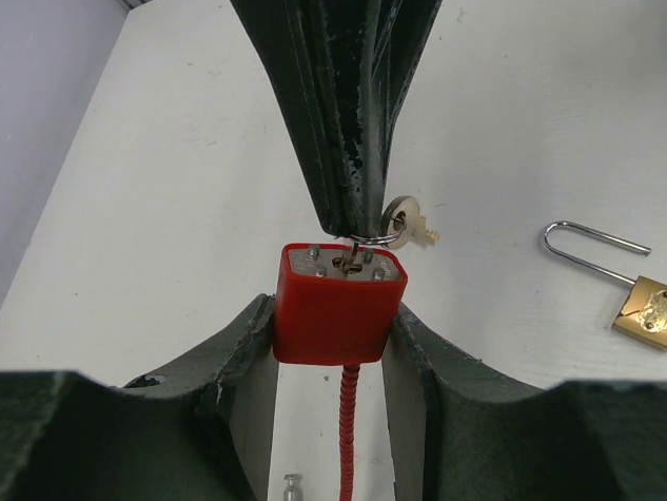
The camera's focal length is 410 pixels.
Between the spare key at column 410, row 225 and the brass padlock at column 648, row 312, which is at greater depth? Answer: brass padlock
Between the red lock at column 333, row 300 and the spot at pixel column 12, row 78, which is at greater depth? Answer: spot at pixel column 12, row 78
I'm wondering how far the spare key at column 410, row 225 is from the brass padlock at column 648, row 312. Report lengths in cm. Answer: 17.0
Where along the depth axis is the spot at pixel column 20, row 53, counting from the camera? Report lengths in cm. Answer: 55.5
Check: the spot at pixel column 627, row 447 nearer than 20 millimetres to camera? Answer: Nope.
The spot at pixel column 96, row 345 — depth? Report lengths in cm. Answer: 39.9
